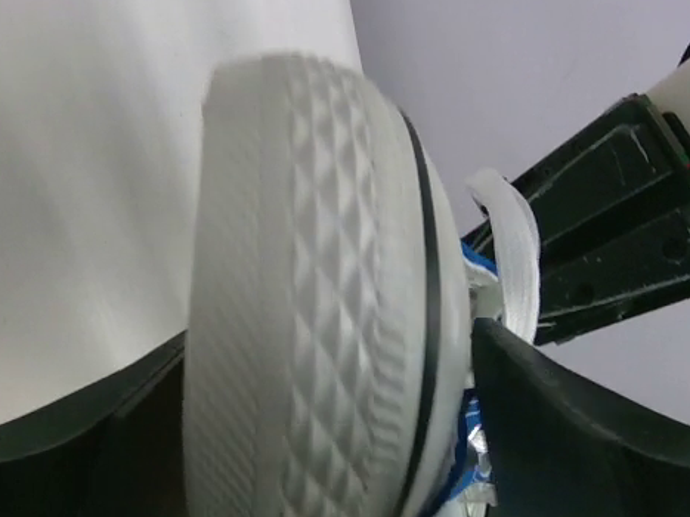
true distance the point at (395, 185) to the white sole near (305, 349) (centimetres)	3.4
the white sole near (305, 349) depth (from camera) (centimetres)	8.6
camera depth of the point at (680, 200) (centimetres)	18.6
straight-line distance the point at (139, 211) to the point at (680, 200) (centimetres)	25.4
